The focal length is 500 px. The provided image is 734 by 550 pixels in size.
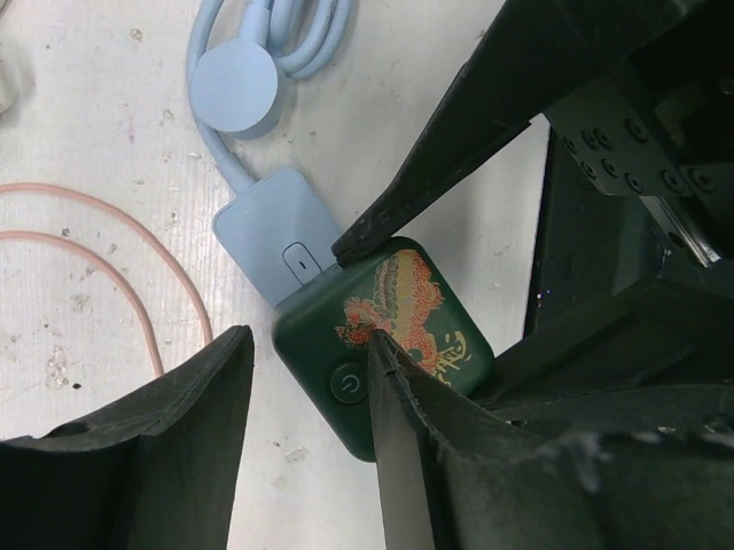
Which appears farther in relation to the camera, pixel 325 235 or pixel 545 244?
pixel 545 244

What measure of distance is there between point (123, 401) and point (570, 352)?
123 mm

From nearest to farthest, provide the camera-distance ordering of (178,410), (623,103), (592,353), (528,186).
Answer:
1. (178,410)
2. (623,103)
3. (592,353)
4. (528,186)

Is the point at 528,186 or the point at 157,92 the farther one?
the point at 528,186

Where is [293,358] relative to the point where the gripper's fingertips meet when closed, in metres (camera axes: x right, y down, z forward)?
(-0.005, 0.007, 0.005)

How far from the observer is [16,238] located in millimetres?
213

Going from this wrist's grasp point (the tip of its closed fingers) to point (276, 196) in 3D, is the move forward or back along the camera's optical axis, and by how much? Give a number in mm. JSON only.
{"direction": "forward", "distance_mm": 55}

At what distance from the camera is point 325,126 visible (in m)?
0.228

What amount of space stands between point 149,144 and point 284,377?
0.126 metres

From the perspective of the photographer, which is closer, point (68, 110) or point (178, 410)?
point (178, 410)

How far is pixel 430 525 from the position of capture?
0.060m

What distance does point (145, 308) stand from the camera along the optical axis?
0.226 m

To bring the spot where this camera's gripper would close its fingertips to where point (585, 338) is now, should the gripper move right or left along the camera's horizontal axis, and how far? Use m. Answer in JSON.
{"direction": "right", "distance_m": 0.082}

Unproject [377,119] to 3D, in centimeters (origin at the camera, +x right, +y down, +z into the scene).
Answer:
(0.5, -7.2, 23.1)

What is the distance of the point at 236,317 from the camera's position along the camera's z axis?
233 millimetres

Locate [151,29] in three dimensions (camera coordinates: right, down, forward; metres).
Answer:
(-0.095, -0.109, 0.212)

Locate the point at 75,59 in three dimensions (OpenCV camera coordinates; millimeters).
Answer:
(-129, -96, 208)

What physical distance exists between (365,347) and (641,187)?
0.088 m

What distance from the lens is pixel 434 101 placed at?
0.766 ft

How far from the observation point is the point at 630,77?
0.113 meters

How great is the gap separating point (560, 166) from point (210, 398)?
0.689 feet

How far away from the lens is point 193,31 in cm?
19.8

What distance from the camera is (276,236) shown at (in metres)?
0.204

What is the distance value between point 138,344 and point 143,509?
0.608 feet

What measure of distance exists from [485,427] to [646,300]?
3.95 inches

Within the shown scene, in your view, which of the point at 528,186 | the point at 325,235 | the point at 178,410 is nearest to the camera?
the point at 178,410

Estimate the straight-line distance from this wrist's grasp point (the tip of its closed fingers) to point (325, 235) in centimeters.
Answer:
7.0
